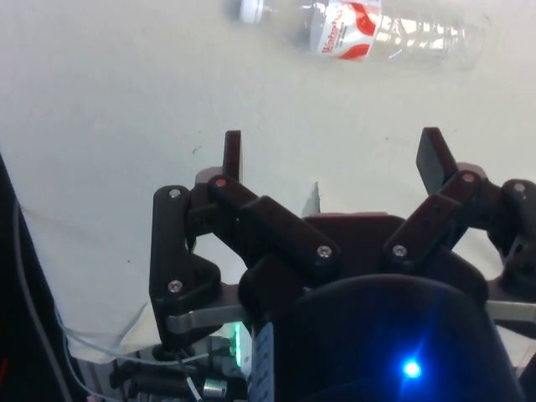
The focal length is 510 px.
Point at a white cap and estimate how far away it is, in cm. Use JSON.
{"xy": [254, 14], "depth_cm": 46.3}
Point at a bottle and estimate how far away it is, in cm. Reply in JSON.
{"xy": [412, 33], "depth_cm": 46.6}
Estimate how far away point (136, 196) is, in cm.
64.9
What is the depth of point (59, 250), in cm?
70.5
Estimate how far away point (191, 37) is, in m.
0.52
